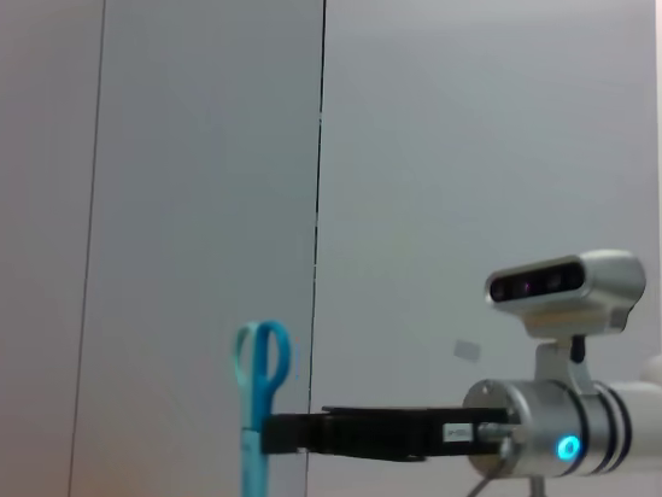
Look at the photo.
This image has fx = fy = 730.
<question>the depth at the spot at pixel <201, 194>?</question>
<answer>28.8 in</answer>
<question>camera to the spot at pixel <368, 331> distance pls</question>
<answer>36.1 in</answer>
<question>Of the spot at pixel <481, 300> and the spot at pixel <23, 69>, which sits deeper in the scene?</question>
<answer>the spot at pixel <481, 300></answer>
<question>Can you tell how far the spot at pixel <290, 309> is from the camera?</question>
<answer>35.2 in</answer>
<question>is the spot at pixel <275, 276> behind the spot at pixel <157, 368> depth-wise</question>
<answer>yes</answer>
